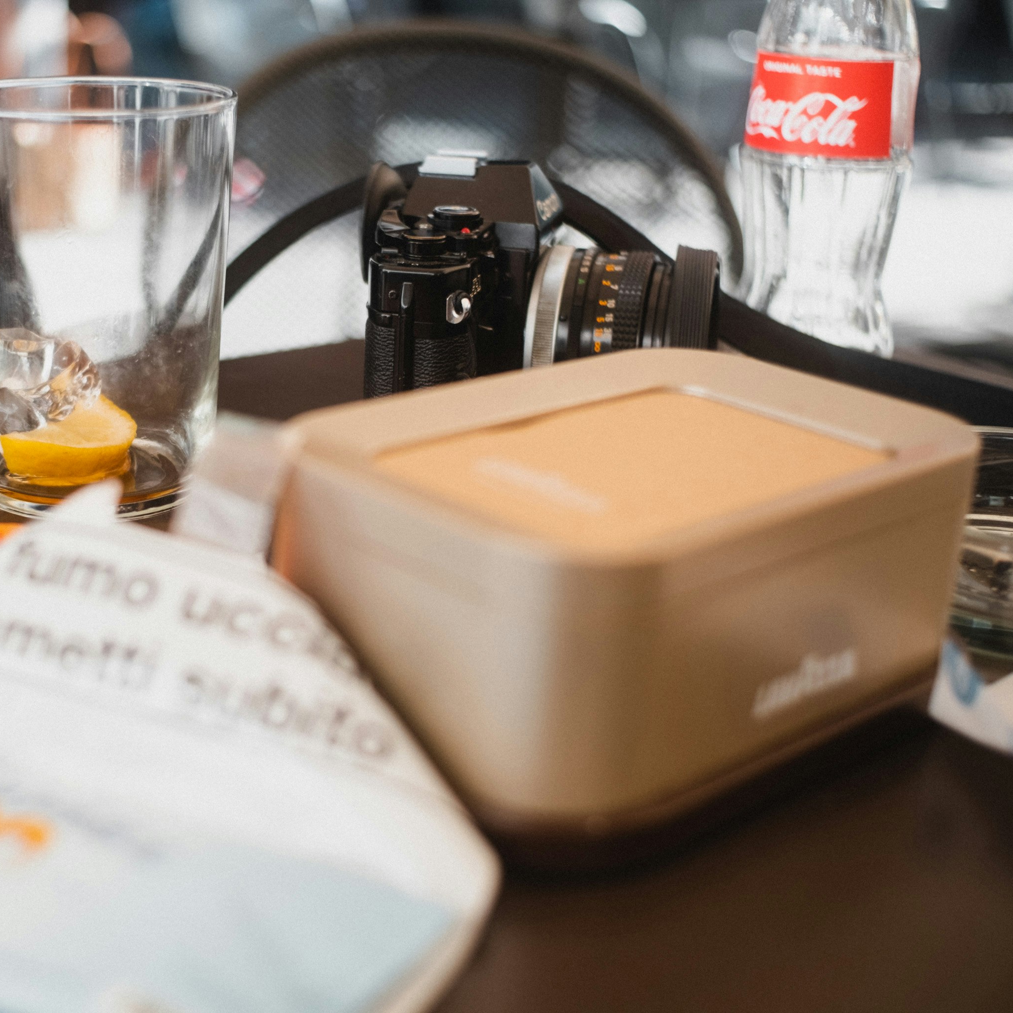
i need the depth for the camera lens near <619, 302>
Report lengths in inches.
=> 21.9
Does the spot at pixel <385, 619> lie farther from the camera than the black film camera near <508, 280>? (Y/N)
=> N
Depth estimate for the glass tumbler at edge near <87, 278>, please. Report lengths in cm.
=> 54.1
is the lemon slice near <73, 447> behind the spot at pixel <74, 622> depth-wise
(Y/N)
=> Y
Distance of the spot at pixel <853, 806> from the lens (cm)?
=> 40.8
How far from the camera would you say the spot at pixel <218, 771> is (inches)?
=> 14.7
